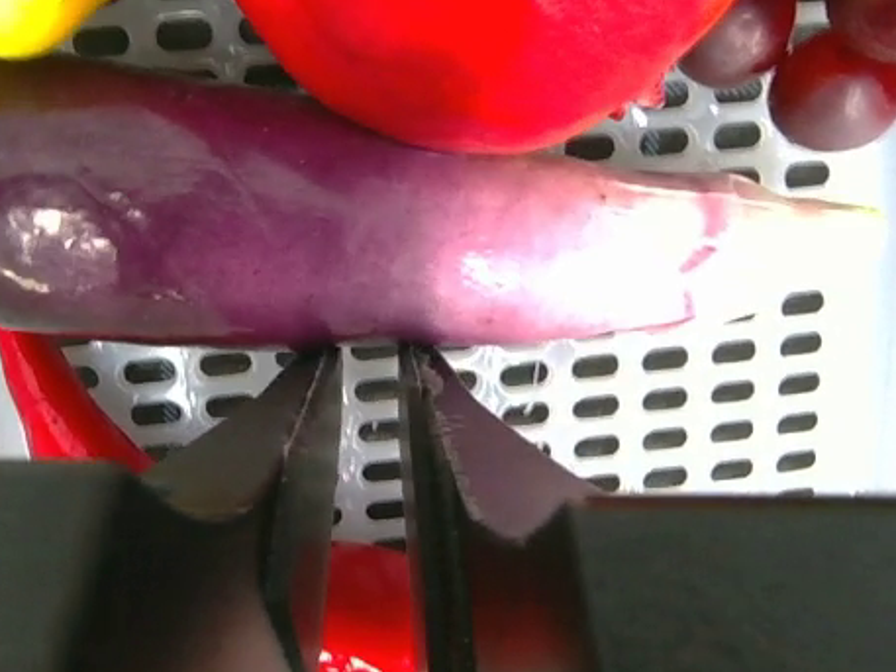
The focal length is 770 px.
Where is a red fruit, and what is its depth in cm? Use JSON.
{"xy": [838, 98], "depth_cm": 11.9}
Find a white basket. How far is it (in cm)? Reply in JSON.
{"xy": [859, 386], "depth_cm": 17.2}
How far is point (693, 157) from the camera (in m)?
0.159
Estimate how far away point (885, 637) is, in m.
0.032
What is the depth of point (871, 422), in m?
0.173
